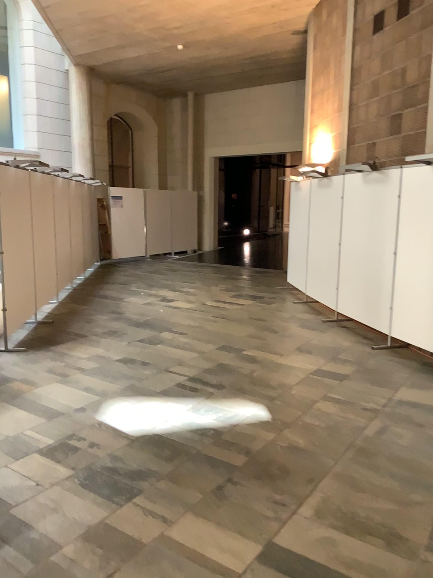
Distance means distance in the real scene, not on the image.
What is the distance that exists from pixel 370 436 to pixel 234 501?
1221mm

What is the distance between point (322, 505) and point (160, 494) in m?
0.87

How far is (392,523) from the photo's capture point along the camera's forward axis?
240 cm

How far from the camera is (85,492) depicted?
2619 millimetres

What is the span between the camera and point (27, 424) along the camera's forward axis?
3406 mm

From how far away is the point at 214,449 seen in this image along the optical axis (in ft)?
10.2

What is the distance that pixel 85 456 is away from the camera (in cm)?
299

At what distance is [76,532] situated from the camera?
230 centimetres

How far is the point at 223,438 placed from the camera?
129 inches

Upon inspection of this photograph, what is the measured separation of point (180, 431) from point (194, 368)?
1226 mm

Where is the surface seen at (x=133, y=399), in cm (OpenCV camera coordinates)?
(-66, 94, 385)

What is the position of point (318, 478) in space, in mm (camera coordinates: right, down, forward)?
(593, 1135, 2781)

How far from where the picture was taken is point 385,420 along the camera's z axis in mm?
3539

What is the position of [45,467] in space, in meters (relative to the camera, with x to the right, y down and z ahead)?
(-1.02, 1.10, 2.86)

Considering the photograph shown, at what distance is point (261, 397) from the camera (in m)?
3.92

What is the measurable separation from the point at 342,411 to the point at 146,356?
6.69ft
